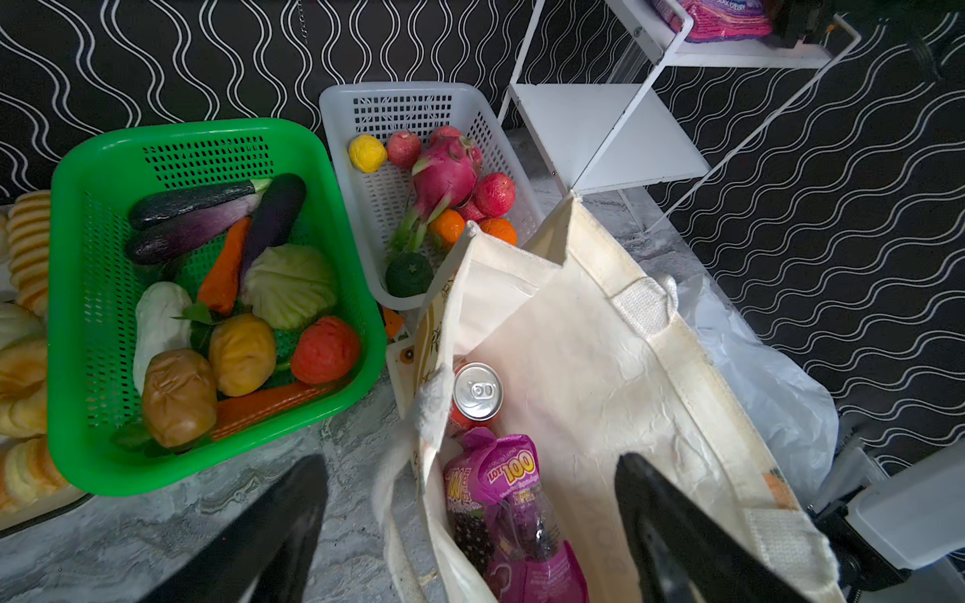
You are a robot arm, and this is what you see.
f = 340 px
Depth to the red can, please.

34.6cm.

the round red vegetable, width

6.1cm.

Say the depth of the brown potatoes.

30.2cm.

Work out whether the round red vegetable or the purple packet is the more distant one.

The round red vegetable.

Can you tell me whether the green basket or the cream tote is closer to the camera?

The cream tote.

